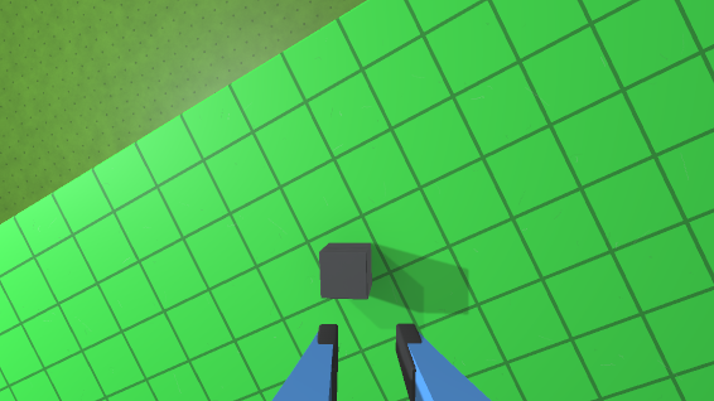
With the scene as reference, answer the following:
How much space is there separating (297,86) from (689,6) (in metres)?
0.269

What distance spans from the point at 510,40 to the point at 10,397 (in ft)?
1.843

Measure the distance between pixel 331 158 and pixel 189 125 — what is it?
0.407 ft

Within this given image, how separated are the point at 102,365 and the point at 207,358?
11.0 cm

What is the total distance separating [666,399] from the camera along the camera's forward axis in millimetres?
241

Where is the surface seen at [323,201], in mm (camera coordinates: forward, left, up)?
(265, 27, -1)

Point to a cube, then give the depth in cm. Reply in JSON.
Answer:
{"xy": [346, 270], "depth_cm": 23.2}

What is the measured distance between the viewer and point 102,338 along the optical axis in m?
0.304

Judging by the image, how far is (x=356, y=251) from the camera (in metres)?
0.232

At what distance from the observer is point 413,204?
25.6 cm

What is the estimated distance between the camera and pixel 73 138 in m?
1.328

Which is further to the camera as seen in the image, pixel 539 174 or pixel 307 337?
pixel 307 337

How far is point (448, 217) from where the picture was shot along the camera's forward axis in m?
0.253

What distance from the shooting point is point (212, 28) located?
47.78 inches

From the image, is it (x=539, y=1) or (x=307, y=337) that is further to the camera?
(x=307, y=337)

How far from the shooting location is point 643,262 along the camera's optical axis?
23.7 cm

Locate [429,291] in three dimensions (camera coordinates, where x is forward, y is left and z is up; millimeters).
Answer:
(259, -57, -72)
